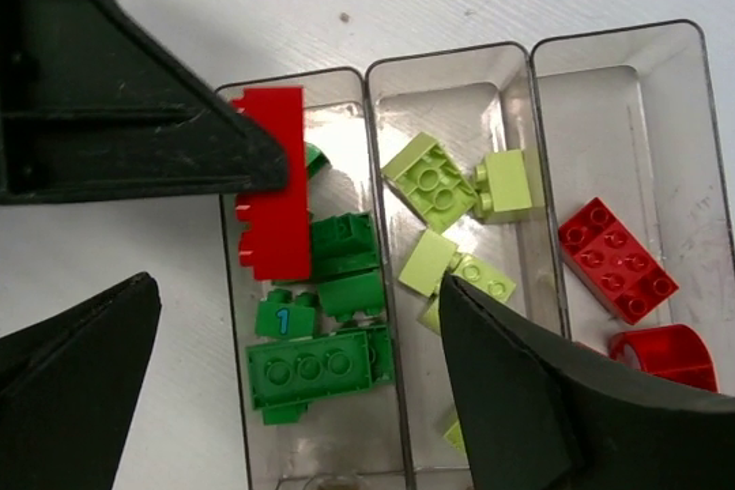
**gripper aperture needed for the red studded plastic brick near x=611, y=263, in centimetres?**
3.5 cm

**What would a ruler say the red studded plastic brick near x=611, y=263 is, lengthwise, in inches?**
2.4 in

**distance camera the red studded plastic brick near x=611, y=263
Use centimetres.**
28.1 cm

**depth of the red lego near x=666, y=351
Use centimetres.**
26.1 cm

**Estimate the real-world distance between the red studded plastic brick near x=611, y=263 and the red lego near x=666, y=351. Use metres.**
0.050 m

